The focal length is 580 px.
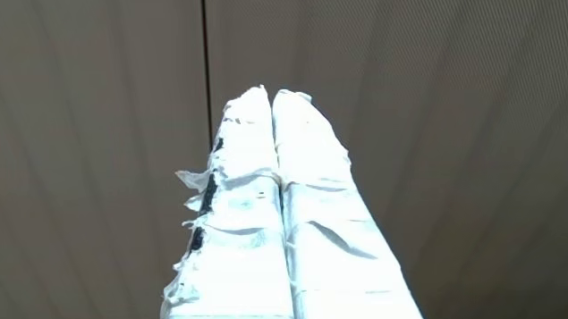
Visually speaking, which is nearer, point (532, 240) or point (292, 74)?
point (292, 74)

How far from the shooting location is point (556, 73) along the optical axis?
391mm

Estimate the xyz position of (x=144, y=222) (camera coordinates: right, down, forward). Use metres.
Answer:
(-0.126, 0.057, 0.515)

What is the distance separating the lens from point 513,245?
0.56 metres

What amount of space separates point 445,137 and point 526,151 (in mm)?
66

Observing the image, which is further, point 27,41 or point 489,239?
point 489,239

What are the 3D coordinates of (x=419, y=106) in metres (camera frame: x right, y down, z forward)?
(0.091, -0.037, 0.409)

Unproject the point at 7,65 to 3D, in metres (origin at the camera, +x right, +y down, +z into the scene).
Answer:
(-0.181, -0.062, 0.362)

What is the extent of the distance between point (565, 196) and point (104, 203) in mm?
383

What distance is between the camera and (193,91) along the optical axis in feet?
1.27

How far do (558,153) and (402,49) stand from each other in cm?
16.9

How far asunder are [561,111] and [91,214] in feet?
1.24

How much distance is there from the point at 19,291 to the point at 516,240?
51.6cm

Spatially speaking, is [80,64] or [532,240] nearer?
[80,64]

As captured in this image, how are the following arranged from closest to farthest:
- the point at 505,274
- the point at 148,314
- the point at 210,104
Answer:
1. the point at 210,104
2. the point at 505,274
3. the point at 148,314

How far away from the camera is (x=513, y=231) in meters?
0.55

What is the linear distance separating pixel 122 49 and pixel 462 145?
25.4 centimetres

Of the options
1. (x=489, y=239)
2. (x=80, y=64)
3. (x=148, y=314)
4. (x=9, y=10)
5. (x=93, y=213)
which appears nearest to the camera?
(x=9, y=10)

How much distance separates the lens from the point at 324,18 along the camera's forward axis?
0.34 m

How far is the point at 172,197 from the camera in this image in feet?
1.60

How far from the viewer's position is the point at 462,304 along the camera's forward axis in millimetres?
664

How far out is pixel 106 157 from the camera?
439mm

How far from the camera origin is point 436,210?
0.51m
